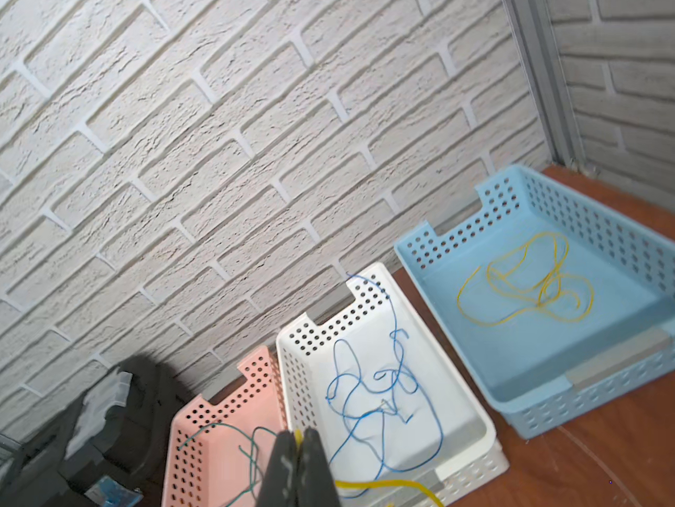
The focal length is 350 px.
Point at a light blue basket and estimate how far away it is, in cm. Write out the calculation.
Pixel: (634, 319)
Edges: (507, 168), (641, 384)
Apparent size = sqrt((641 - 507)^2 + (384 - 168)^2) = 254 px
Actual size: about 29.6 cm
Depth = focal length * actual size / apparent size = 350 * 29.6 / 254 = 40.8 cm
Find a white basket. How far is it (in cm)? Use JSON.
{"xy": [470, 461], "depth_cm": 30.5}
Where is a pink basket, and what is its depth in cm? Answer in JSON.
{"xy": [208, 468], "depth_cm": 58.6}
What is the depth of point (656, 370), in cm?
32.5
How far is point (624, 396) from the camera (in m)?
0.341
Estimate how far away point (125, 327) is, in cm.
66.7
